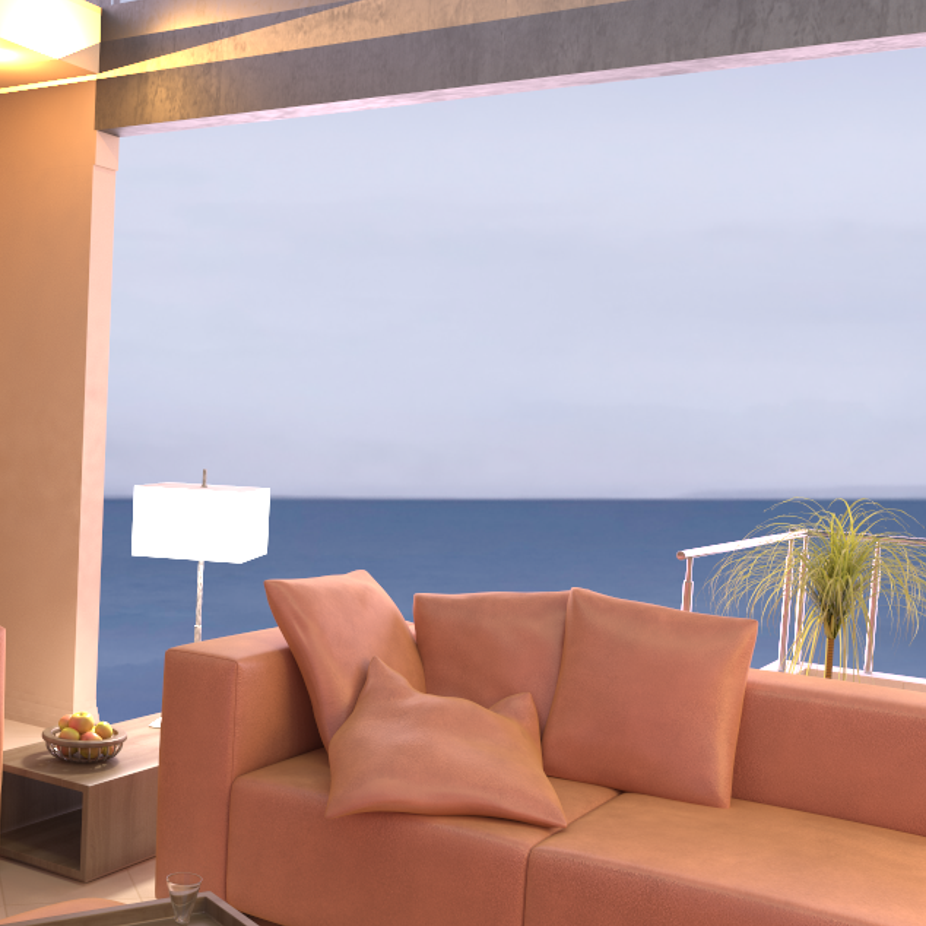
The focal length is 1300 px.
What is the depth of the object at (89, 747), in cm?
360.1
